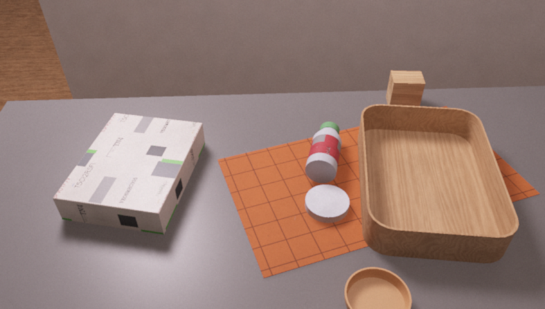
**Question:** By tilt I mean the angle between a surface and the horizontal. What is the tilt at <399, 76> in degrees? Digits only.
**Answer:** 0

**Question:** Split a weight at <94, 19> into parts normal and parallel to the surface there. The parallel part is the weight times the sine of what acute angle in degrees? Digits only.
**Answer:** 90

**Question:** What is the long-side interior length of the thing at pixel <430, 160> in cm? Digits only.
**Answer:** 24.1

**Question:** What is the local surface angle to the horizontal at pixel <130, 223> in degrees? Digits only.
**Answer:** 90

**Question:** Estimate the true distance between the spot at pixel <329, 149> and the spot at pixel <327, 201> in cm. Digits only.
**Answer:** 7.8

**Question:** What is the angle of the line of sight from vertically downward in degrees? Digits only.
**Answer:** 48

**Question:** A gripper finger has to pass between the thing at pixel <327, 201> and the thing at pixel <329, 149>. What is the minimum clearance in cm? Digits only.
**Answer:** 1.2

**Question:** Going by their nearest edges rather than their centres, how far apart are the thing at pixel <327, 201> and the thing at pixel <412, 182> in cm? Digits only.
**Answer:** 1.7

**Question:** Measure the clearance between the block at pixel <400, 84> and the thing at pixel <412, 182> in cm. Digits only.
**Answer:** 5.8

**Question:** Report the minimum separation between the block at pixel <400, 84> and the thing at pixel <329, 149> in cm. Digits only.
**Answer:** 12.8

